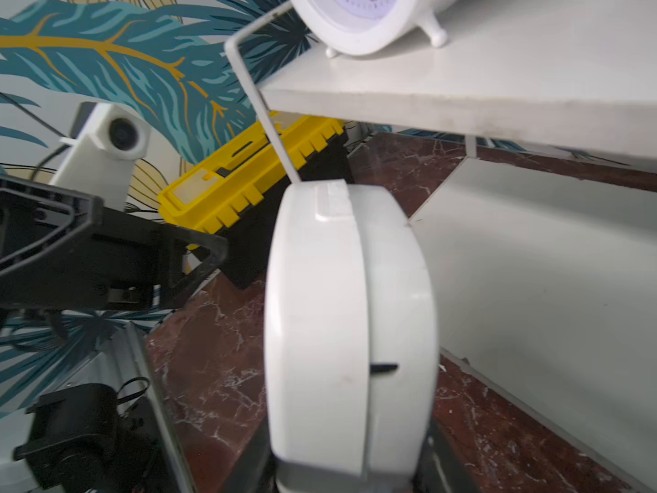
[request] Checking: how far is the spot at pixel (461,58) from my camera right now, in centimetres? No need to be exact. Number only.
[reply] 10
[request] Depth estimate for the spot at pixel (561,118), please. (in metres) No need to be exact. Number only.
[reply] 0.07
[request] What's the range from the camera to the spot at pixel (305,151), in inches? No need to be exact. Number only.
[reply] 22
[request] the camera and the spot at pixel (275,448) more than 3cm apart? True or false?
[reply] true
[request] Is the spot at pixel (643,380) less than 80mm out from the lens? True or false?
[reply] false
